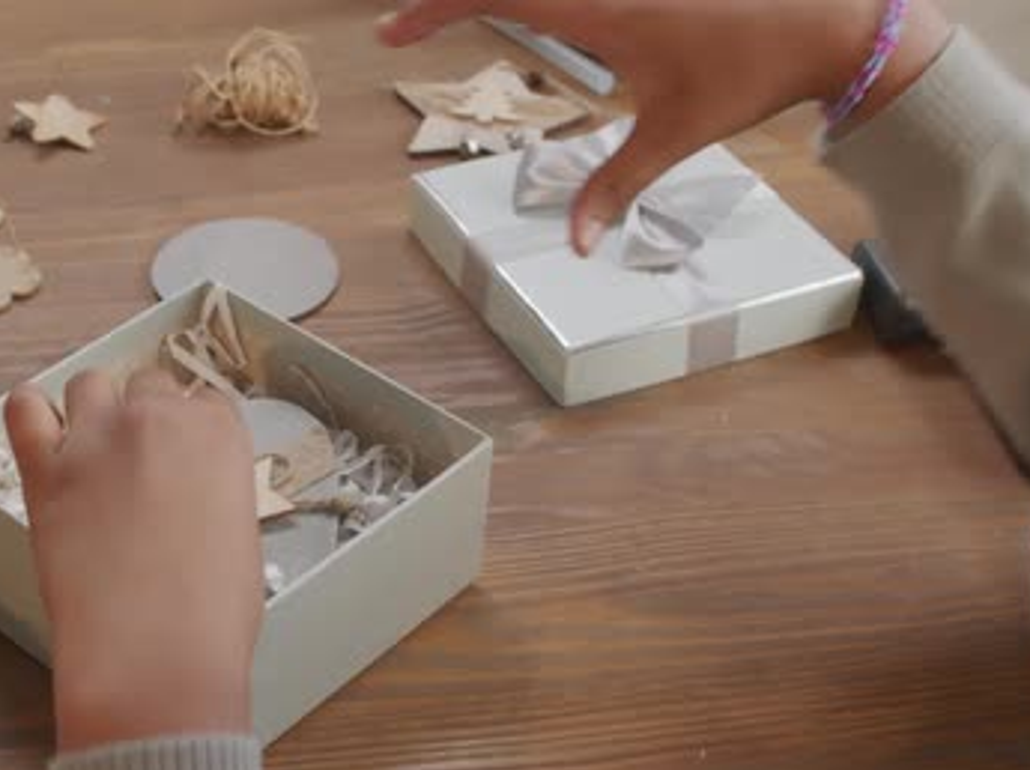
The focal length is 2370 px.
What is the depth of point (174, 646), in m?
0.76
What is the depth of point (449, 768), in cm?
81.5
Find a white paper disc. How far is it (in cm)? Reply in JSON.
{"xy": [252, 264], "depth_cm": 101.0}
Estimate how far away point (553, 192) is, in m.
0.99
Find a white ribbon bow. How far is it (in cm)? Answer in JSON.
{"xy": [649, 213], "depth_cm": 97.9}
